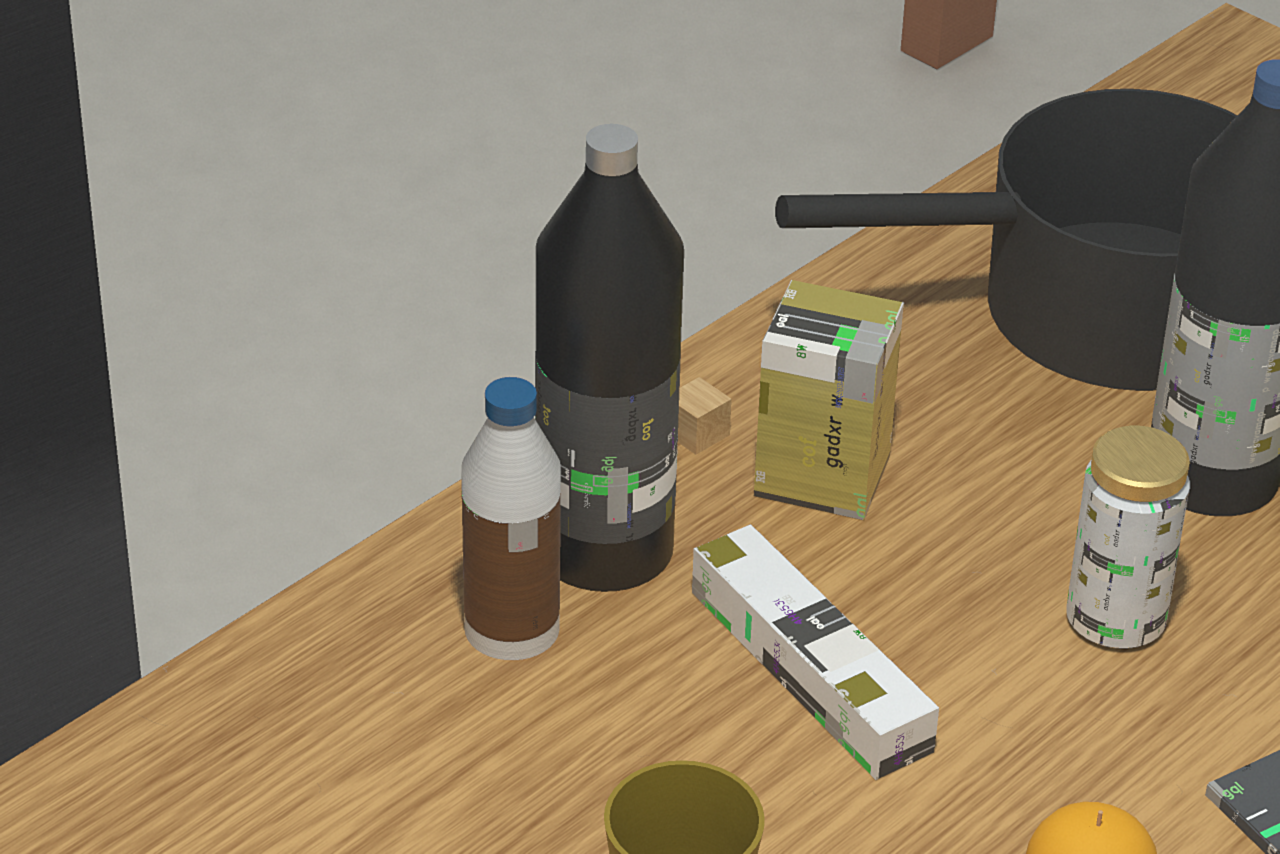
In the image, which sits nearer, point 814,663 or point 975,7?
point 814,663

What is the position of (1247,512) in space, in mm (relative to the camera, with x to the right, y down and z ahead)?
(393, 55, 2074)

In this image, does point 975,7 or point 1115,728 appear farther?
point 975,7

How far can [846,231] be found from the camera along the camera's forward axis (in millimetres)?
3620

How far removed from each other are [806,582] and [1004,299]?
33.9 centimetres

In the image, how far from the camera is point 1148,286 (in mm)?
2113

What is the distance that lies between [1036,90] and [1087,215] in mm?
1571

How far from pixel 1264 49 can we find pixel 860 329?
0.657 meters

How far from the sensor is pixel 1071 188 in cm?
229.2

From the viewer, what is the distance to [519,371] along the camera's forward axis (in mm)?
3409

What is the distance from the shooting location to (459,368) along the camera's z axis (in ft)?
11.191

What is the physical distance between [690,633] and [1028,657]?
0.208 metres

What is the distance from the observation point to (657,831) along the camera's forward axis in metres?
1.762

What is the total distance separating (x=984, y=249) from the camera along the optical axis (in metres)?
2.294

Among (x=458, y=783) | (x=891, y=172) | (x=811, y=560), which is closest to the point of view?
(x=458, y=783)

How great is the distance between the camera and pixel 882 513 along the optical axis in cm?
206.7

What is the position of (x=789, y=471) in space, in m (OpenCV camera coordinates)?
(0.096, 0.029, 2.054)
